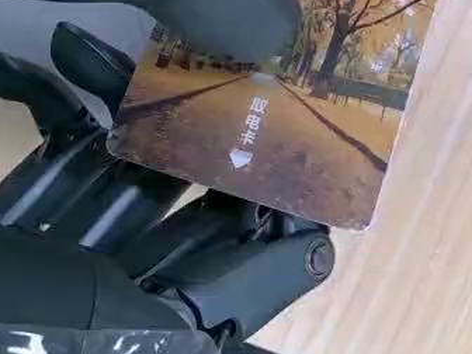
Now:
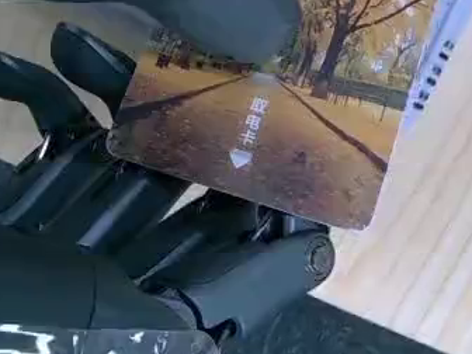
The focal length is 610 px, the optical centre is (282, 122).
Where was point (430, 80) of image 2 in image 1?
hidden
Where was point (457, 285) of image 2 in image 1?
[337, 308]
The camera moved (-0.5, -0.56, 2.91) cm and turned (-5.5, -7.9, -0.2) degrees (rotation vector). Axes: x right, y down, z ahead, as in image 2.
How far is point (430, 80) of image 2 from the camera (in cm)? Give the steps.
Same point in image 1: hidden, so can't triangulate
Depth ≈ 18.8 cm
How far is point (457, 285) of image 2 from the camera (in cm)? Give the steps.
Same point in image 1: (337, 308)
Lens distortion: small
Without the rotation = (337, 308) rotated by (5.5, 7.9, 0.2) degrees = (420, 249)
Shift in x = 420 − 457 = -37 px
Pixels from centre = 420 − 282 = 138 px
Depth = (focal length × move right − pixels from centre × move ahead) / shift = (610 × (-0.5) − 138 × 2.91) / (-37) = (-305 − 401.58) / (-37) = -706.58 / (-37) = 19.1 cm
